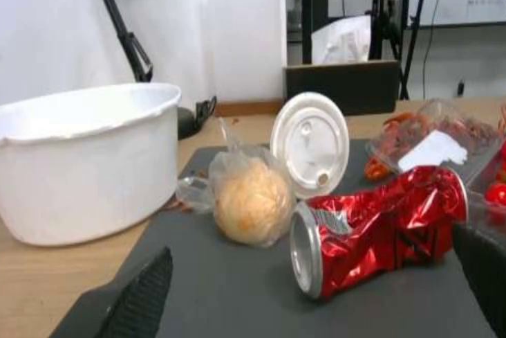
Operator: How long is the crushed red can at (347, 237)? Round it.
Robot: That's around 14 centimeters.
